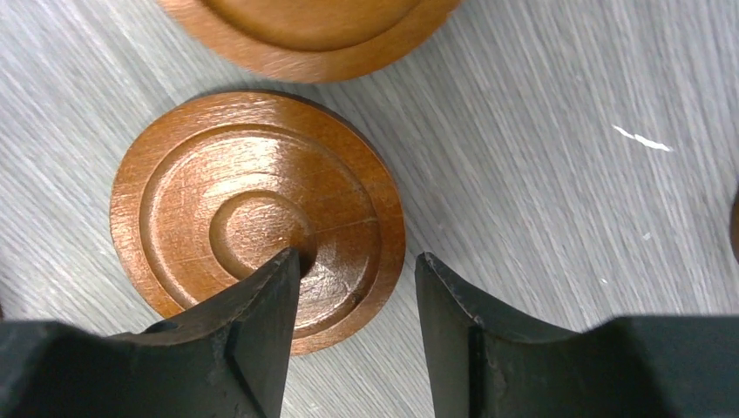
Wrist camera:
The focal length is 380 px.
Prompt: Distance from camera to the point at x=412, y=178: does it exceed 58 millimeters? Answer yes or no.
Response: yes

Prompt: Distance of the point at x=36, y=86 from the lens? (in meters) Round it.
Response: Roughly 0.13 meters.

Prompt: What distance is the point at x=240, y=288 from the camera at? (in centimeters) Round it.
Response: Around 10 centimeters.

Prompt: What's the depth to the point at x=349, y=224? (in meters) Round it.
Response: Around 0.14 meters.

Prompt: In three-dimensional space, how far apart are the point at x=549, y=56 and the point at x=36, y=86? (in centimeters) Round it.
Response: roughly 18 centimeters

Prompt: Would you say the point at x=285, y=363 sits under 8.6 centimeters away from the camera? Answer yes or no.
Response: no

